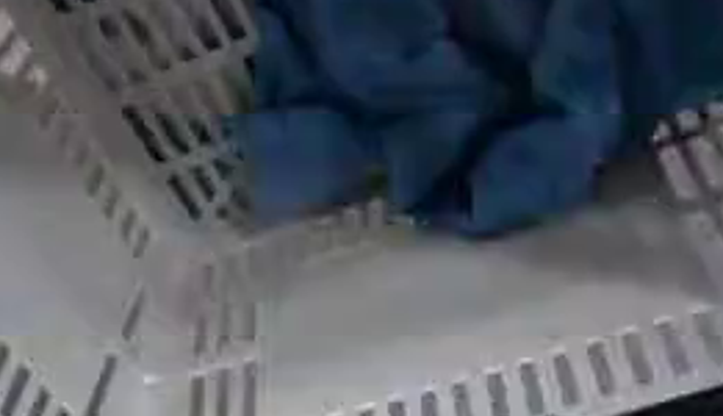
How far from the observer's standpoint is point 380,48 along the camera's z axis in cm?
54.0

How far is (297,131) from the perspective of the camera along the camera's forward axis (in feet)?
1.90

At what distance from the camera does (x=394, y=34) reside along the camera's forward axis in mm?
541

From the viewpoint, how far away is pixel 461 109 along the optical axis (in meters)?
0.55

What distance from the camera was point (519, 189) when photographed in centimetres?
54.2

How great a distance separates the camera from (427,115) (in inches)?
21.93
